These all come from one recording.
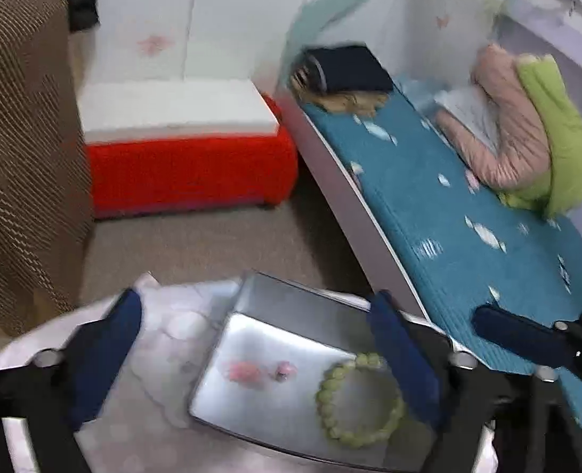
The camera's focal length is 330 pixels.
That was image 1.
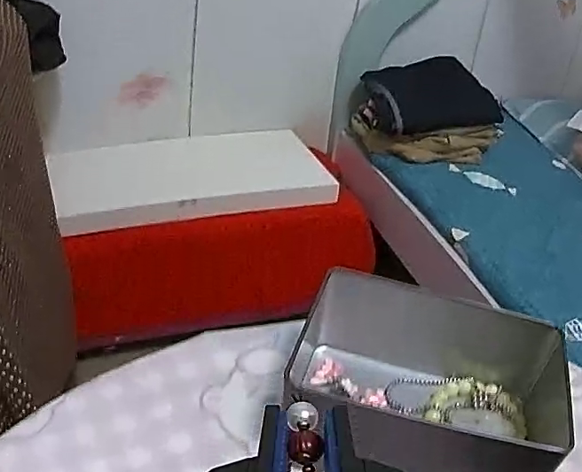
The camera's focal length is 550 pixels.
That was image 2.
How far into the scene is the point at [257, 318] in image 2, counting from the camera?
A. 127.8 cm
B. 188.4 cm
A

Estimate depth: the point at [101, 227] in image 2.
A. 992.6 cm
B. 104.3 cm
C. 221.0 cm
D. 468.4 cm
B

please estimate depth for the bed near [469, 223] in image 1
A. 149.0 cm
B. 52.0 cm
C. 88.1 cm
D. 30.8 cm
C

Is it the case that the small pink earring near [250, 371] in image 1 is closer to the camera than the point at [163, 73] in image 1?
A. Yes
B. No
A

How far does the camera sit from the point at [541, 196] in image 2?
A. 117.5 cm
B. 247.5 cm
A

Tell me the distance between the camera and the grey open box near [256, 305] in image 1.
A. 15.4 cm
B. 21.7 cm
B

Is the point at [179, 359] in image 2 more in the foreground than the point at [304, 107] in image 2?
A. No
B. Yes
B

